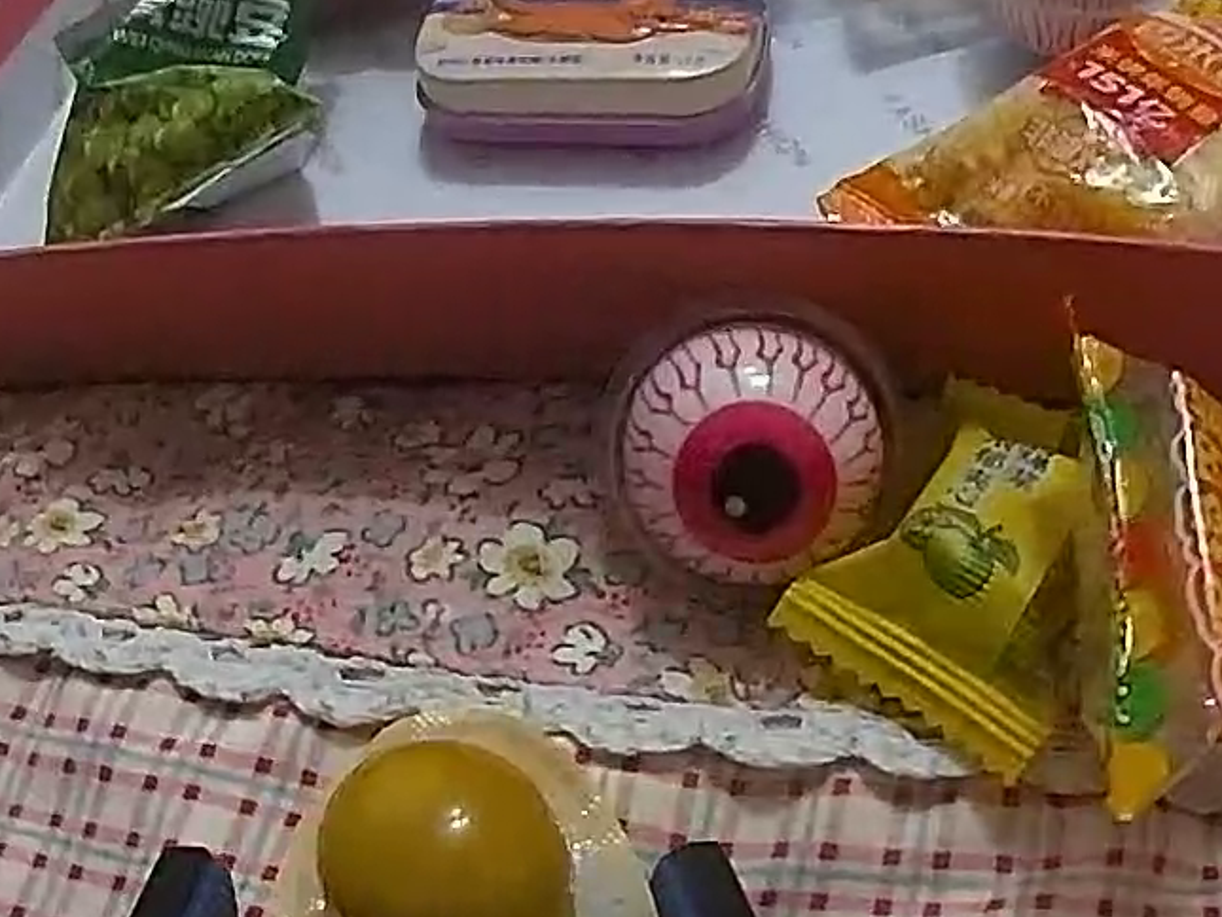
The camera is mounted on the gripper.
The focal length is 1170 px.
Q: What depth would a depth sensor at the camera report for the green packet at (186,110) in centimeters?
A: 17.7 cm.
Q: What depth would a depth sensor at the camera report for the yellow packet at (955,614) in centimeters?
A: 11.5 cm.
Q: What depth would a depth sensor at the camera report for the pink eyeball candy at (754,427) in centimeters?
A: 12.0 cm.
